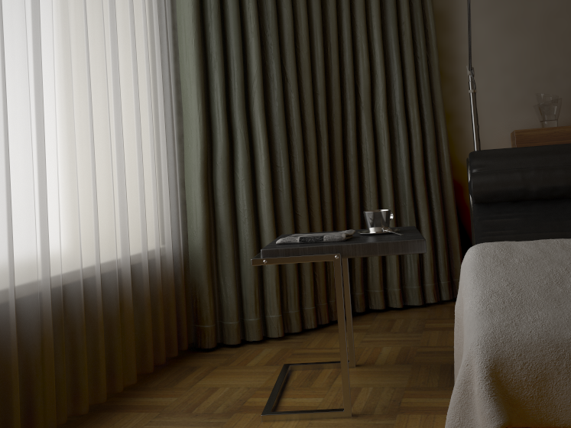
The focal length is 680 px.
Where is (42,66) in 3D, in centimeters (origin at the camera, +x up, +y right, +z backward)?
(46, -76, -212)

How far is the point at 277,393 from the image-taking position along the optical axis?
7.73 ft

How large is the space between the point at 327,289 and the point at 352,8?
146cm

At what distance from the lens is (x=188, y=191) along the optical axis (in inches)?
120

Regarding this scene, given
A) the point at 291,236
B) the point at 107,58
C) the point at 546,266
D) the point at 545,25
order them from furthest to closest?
the point at 545,25 > the point at 107,58 > the point at 291,236 > the point at 546,266

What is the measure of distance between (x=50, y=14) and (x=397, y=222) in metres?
2.12

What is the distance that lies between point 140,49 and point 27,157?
893 millimetres

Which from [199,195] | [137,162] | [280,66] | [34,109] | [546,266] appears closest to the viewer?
[546,266]

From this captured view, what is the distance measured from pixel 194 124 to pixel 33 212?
1125 millimetres

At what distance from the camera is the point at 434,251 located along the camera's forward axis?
365 centimetres

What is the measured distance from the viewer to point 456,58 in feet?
12.7

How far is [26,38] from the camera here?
6.50 feet

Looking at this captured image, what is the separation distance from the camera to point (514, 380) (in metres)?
1.45

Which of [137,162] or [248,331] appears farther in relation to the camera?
[248,331]

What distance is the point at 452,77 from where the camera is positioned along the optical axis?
3883mm

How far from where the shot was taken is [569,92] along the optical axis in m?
3.71

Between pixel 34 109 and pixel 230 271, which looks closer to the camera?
pixel 34 109

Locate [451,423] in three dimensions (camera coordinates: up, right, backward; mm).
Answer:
(-457, 366, -1534)

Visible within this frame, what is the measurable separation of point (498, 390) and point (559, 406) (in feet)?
0.41

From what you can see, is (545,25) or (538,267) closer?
(538,267)

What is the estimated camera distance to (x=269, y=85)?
10.4 feet

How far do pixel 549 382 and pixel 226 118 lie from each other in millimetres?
1978

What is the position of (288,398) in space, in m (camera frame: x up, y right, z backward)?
(-0.61, 0.01, -2.36)
